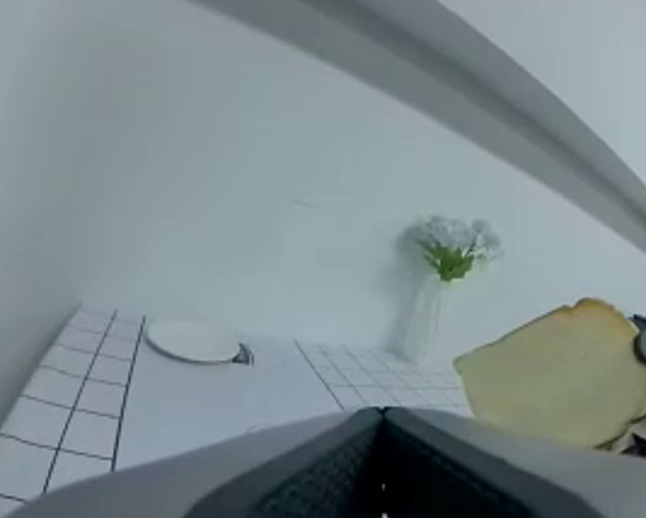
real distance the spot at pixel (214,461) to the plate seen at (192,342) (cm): 55.6
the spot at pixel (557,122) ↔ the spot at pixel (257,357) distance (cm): 96.8
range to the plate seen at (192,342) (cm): 59.7
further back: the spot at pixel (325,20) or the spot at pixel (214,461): spot at pixel (325,20)
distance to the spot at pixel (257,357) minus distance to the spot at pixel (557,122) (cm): -21.5
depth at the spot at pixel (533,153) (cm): 93.9
